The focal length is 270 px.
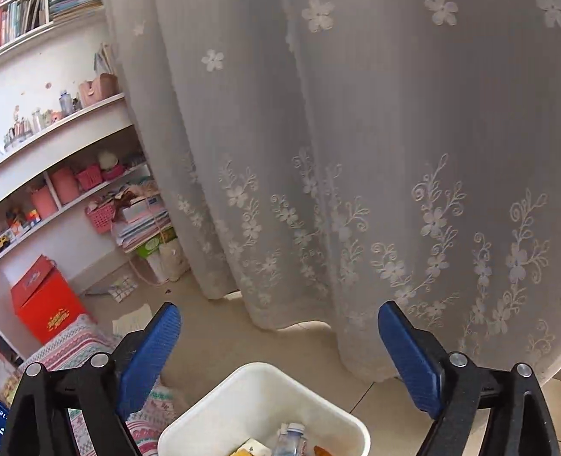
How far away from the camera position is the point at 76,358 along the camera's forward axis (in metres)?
0.39

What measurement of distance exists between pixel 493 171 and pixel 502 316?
0.534 feet

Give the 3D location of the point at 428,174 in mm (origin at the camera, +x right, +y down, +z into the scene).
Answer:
(162, -60, 255)

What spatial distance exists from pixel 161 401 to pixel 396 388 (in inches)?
20.08

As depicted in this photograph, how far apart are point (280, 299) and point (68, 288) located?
80.8 centimetres

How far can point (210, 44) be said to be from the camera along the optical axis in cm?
33.9

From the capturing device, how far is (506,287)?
0.683ft

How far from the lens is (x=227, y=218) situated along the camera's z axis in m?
0.51

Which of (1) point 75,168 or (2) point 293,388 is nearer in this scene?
(2) point 293,388

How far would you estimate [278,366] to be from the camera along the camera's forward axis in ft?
2.02

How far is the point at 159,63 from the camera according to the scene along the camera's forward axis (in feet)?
1.60

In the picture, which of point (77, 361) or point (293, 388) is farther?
point (77, 361)

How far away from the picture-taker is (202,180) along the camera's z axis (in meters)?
0.49

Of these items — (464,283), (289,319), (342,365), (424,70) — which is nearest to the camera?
(424,70)

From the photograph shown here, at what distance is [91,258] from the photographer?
42.98 inches

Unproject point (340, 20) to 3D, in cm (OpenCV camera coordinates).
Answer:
(5.5, -19.2, 18.6)

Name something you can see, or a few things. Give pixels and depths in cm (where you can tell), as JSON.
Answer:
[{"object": "lace curtain", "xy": [367, 147]}, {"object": "crushed plastic bottle", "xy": [292, 453], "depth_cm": 35.3}]

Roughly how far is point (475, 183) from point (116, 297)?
4.133 feet
